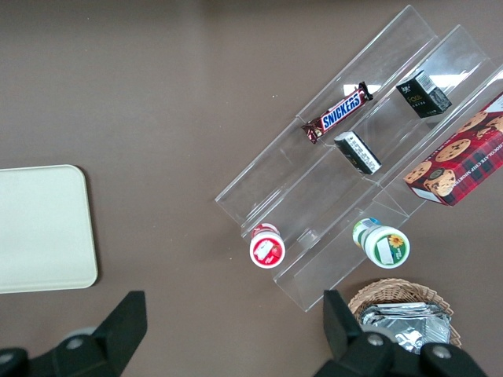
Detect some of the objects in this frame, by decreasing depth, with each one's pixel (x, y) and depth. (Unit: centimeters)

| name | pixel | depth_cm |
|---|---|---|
| clear plastic tray | [251, 188] | 62.1 |
| round wicker basket | [385, 290] | 61.8 |
| clear plastic tray | [321, 251] | 58.5 |
| chocolate candy bar | [317, 127] | 52.2 |
| chocolate candy bar | [350, 144] | 46.2 |
| small black box | [419, 90] | 45.6 |
| white red-labeled container | [267, 247] | 43.4 |
| white green-labeled container | [387, 247] | 38.3 |

